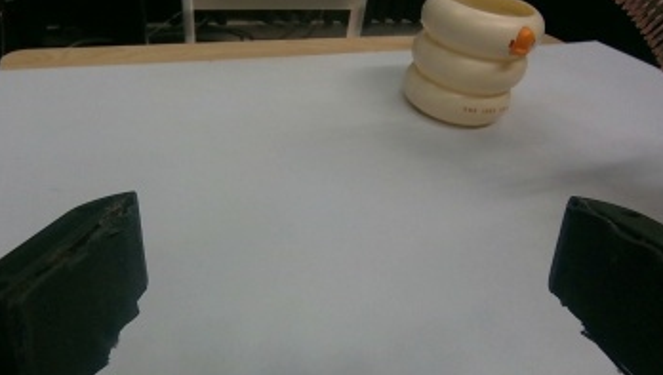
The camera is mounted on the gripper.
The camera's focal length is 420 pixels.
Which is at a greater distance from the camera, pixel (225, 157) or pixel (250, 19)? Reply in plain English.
My answer is pixel (250, 19).

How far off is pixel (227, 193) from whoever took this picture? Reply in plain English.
Its depth is about 0.274 m.

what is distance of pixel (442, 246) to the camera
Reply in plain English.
That's 0.267 m.

